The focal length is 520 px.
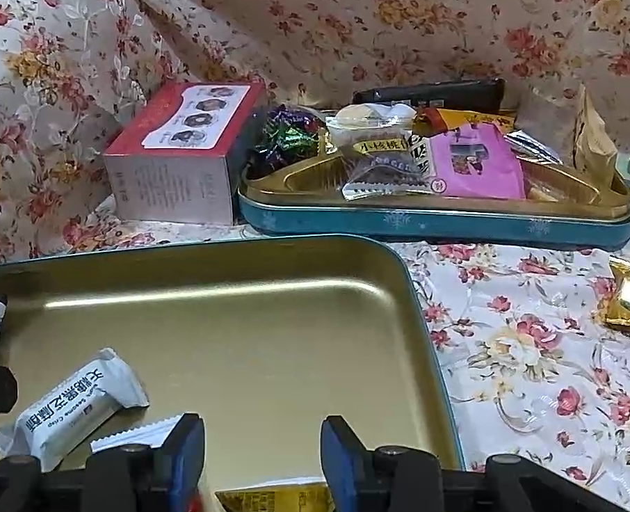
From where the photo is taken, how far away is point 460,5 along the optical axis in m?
0.41

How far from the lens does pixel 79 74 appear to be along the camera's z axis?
0.37 meters

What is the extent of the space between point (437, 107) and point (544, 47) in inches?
5.10

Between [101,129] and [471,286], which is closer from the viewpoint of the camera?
[471,286]

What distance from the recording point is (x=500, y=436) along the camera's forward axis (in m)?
0.22

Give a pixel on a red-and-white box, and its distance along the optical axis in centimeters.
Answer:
[176, 163], 36.3 centimeters

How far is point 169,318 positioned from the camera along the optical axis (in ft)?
0.98

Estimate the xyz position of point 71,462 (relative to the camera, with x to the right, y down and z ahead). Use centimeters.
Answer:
(-11.3, 9.6, 20.9)

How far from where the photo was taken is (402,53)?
0.48m

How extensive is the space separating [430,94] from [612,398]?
31.8 centimetres

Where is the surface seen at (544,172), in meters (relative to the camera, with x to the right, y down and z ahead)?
(0.173, -0.064, 0.361)

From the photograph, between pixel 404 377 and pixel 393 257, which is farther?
pixel 393 257

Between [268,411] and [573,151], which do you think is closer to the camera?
[268,411]

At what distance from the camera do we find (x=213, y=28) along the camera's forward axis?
460 millimetres

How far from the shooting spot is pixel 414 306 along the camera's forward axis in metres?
0.25

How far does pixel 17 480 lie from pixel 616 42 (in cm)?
51.9

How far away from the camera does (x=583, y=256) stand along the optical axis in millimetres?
336

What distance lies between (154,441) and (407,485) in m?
0.16
